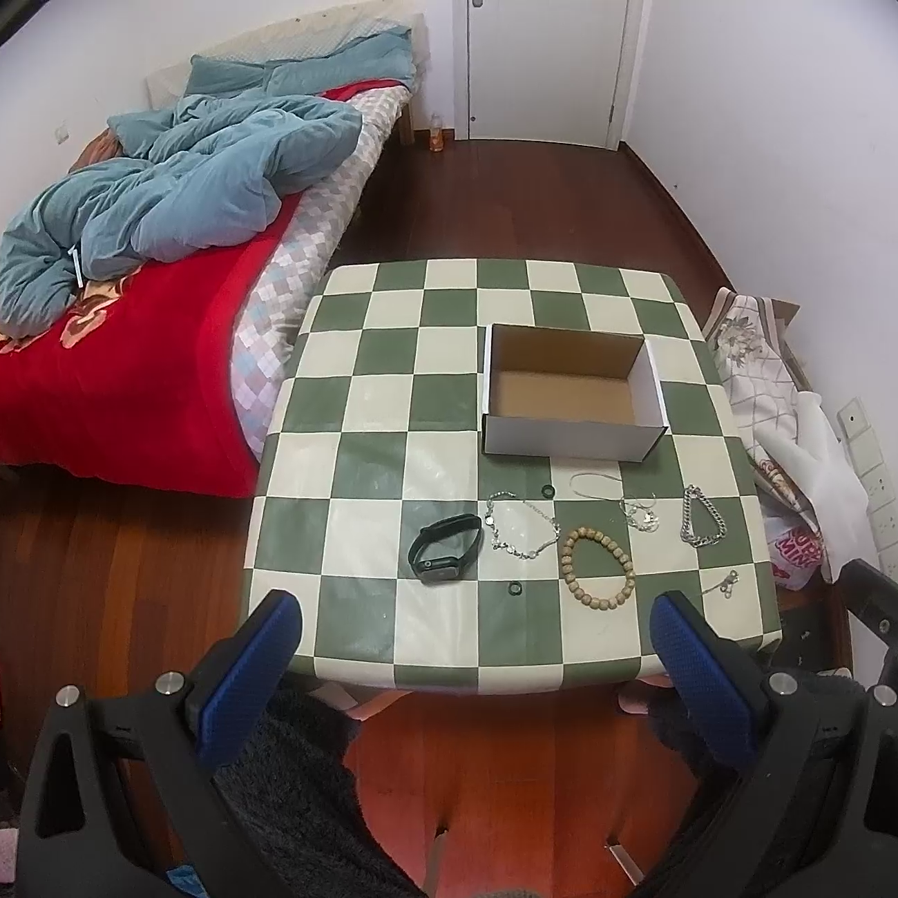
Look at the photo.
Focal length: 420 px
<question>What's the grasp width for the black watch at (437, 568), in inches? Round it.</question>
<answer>3 in.</answer>
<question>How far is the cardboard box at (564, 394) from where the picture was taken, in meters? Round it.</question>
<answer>0.48 m.</answer>
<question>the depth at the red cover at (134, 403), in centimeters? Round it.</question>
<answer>51 cm.</answer>
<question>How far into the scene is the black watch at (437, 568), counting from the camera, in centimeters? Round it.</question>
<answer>36 cm.</answer>
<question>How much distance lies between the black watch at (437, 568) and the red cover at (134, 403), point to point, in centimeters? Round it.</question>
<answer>56 cm.</answer>
